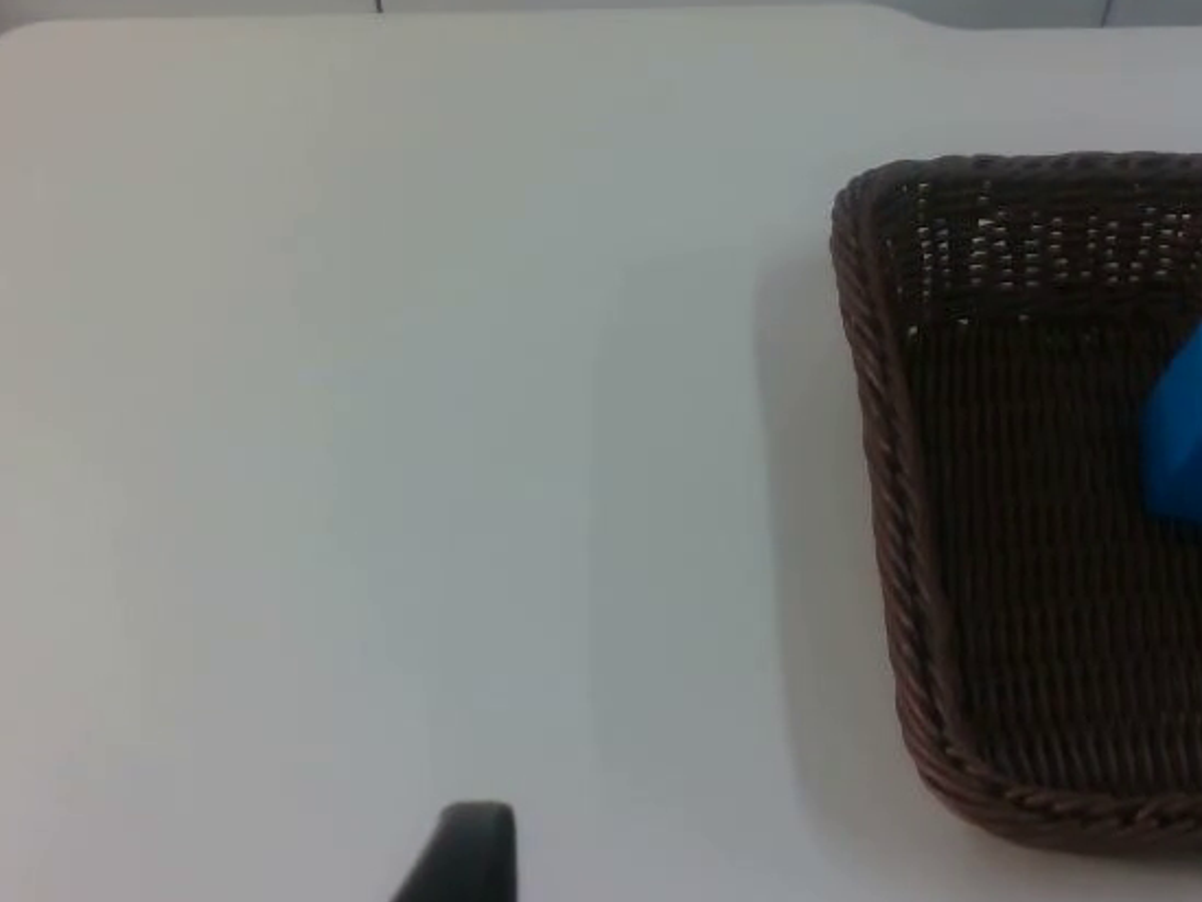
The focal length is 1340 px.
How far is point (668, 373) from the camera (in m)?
0.558
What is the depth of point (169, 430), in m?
0.543
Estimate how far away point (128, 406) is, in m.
0.551
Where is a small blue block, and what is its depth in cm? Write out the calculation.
Pixel: (1192, 432)
Endpoints: (1193, 338), (1193, 519)
Size in pixels = 519 - 338 = 181 px
True size ≈ 6.3 cm
Depth = focal length * true size / size in pixels = 1340 * 6.3 / 181 = 46.6 cm
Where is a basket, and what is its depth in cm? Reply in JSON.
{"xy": [1021, 292], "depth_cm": 55.2}
